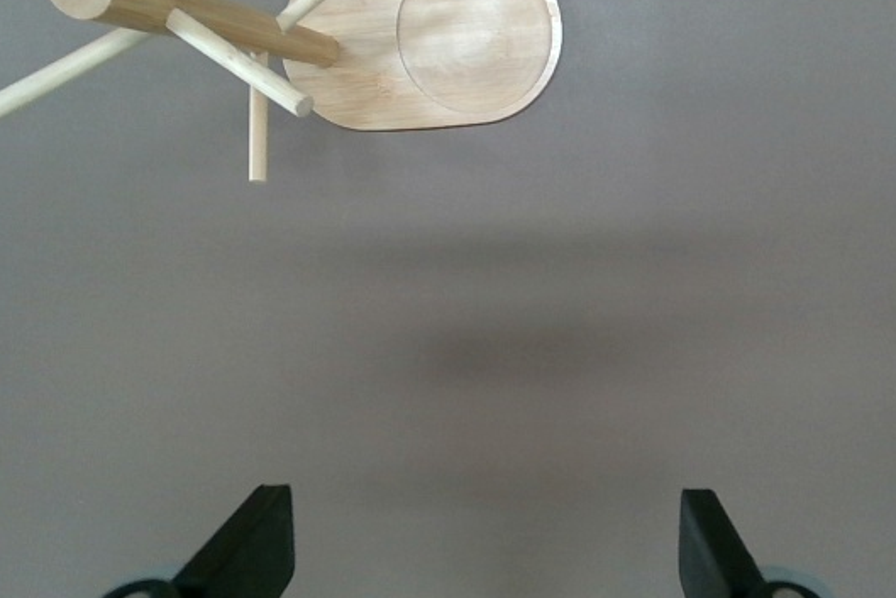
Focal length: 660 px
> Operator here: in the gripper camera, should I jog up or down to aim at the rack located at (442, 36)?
up
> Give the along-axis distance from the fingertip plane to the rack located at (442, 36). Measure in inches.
13.6 inches
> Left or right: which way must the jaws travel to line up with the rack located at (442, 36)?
left
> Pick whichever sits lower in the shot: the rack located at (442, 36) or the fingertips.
the fingertips
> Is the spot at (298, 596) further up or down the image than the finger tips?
down
